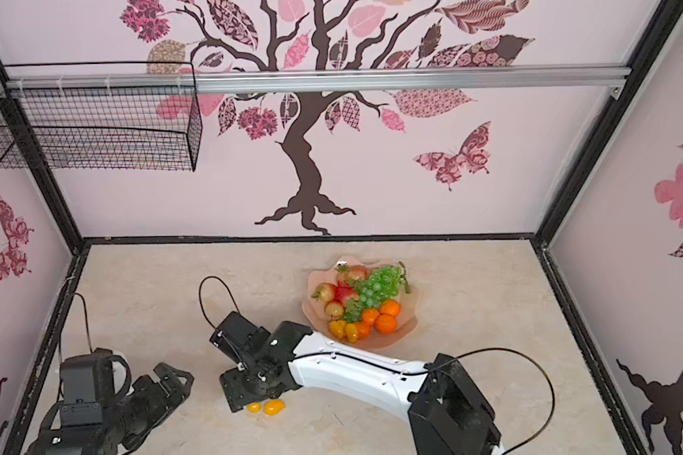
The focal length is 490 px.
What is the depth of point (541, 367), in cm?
56.6
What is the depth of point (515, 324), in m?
1.079
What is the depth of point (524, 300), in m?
1.116
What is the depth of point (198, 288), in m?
0.752
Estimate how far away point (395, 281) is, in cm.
104.2
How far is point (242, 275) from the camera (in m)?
1.163
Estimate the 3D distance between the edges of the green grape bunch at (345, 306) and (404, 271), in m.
0.145
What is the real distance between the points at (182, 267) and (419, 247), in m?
0.580
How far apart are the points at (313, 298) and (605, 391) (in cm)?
63.5
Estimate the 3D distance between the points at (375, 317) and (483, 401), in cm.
46.4
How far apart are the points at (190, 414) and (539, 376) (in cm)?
62.8
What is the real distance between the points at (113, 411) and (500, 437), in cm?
49.2
